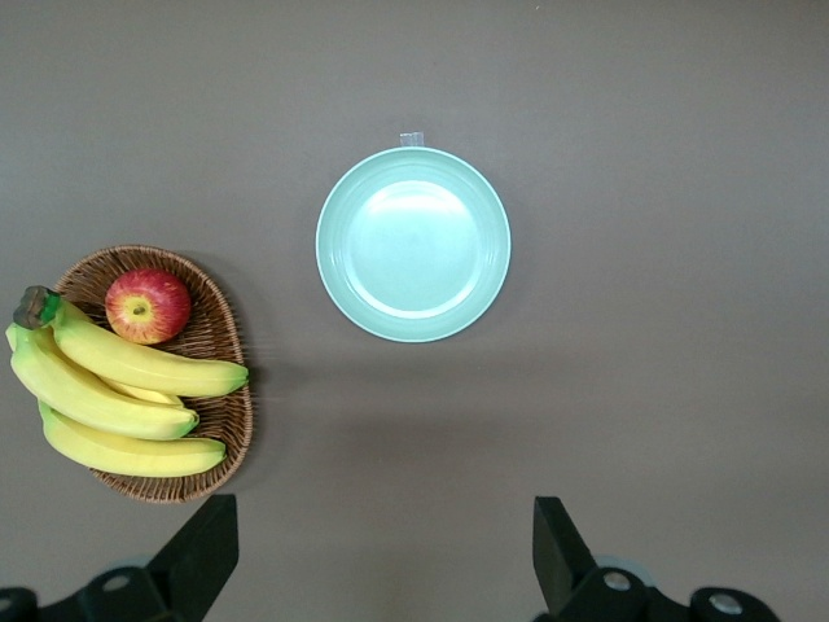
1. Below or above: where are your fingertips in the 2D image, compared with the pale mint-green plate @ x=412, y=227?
below
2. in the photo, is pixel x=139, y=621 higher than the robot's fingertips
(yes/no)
no
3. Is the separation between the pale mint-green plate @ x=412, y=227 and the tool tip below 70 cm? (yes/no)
yes
